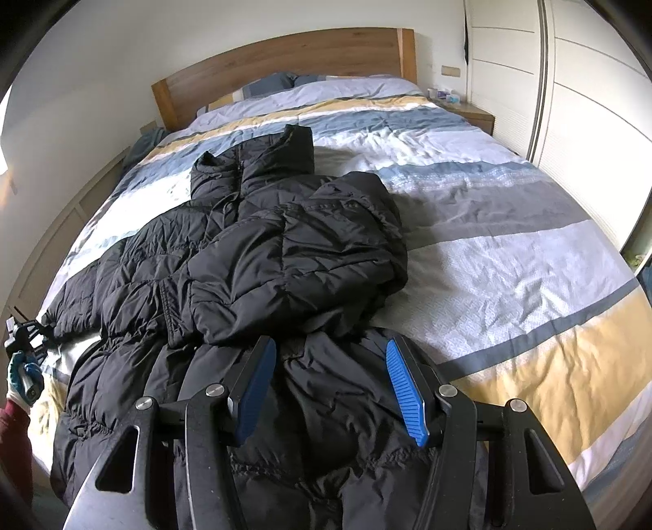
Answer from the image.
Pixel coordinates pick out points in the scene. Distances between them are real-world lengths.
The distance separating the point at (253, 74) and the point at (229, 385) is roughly 182.1 cm.
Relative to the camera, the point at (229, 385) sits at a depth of 7.9 cm.
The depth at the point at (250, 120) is 108.3 cm.
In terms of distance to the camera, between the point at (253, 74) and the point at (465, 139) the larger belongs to the point at (253, 74).
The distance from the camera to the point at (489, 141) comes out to 63.1 cm.
